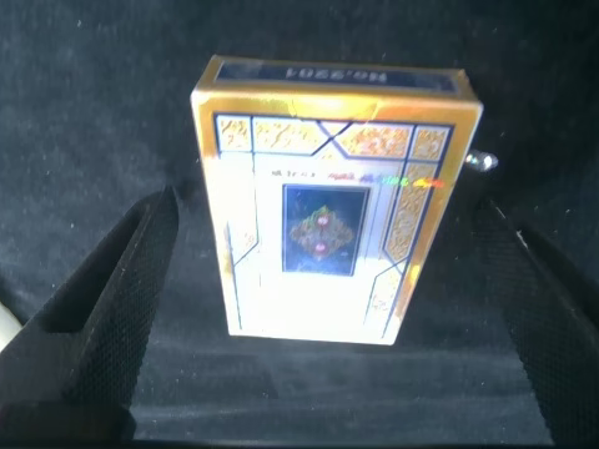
Q1. What's the range from the camera to the point at <273, 251> in millimetres?
A1. 120 mm

Q2. Give me the depth of the point at <472, 64>. Report lengths in millimetres.
A2. 94 mm

Q3. What is the depth value of the point at <417, 95> in millimetres?
A3. 87 mm

